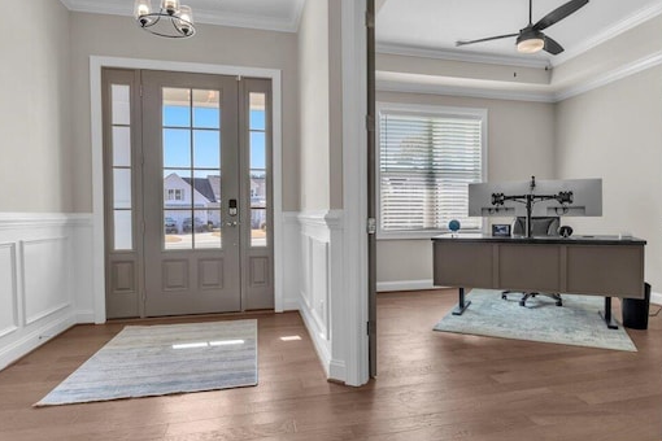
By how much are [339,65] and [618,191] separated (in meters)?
4.25

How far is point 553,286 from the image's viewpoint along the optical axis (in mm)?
3352

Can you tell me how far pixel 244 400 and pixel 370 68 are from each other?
2.12 metres

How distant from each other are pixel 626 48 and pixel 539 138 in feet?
5.56

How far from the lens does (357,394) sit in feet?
7.31

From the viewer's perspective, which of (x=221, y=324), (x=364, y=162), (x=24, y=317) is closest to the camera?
(x=364, y=162)

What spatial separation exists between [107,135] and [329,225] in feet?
9.32

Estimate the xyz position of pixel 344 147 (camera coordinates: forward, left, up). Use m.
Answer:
(2.35, -0.09, 0.45)

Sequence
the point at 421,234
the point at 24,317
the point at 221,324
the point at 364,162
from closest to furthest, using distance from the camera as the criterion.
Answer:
the point at 364,162 → the point at 24,317 → the point at 221,324 → the point at 421,234

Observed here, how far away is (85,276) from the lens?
3.98 m

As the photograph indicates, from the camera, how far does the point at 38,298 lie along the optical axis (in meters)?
3.35

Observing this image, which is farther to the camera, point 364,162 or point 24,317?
point 24,317

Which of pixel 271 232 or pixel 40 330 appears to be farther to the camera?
pixel 271 232

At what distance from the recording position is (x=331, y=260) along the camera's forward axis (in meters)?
2.44

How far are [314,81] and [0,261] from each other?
8.45ft

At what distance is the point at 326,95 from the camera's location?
2.46 m

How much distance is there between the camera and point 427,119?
17.8 ft

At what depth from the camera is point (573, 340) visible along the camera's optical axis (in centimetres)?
305

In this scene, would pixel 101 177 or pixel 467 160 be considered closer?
pixel 101 177

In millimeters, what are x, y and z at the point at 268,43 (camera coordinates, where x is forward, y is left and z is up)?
(4219, 662, 1911)

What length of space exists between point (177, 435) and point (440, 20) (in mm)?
4399

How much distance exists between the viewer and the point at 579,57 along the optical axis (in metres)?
4.75

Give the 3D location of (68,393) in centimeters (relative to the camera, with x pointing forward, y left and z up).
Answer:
(238, 153, -102)
